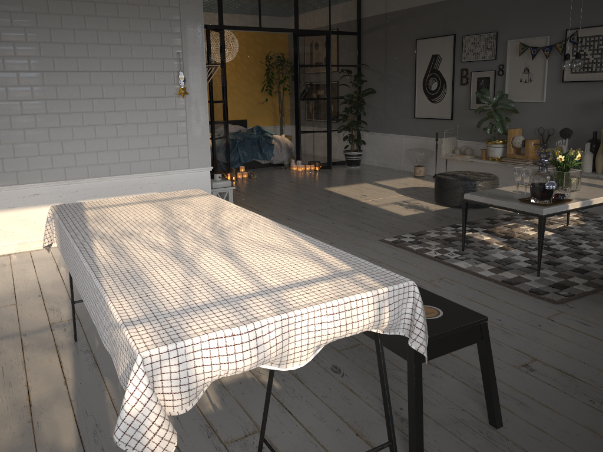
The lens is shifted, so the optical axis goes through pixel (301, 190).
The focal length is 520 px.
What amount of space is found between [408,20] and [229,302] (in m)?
7.80

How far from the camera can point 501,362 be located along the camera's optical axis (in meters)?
2.58

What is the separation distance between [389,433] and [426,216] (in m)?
4.11

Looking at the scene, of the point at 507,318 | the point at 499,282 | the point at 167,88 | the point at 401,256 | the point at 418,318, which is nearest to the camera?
the point at 418,318

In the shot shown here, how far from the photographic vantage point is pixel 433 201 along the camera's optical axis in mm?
6337

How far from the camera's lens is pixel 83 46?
460 centimetres

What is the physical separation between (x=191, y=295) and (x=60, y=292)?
259 cm

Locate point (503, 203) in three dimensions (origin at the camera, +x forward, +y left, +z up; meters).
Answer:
(3.90, -1.51, -0.10)

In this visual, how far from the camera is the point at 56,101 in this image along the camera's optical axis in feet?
14.9

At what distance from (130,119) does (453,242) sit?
3163 millimetres

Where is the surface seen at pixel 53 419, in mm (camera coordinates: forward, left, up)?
(2202, 1046, -968)

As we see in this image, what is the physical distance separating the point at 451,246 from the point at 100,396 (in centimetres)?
305

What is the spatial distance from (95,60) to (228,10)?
3.89 meters

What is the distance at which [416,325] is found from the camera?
151 centimetres

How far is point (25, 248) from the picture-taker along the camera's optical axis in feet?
15.1

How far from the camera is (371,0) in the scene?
909 centimetres

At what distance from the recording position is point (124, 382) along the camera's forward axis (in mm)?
1322

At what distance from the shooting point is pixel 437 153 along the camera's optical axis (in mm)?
8139

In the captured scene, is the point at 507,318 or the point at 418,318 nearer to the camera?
the point at 418,318

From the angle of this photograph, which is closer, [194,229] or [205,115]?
[194,229]

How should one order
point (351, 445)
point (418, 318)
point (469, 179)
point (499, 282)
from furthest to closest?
point (469, 179)
point (499, 282)
point (351, 445)
point (418, 318)

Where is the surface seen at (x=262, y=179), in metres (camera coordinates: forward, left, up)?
(8.22, 0.61, 0.18)

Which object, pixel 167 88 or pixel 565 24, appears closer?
pixel 167 88
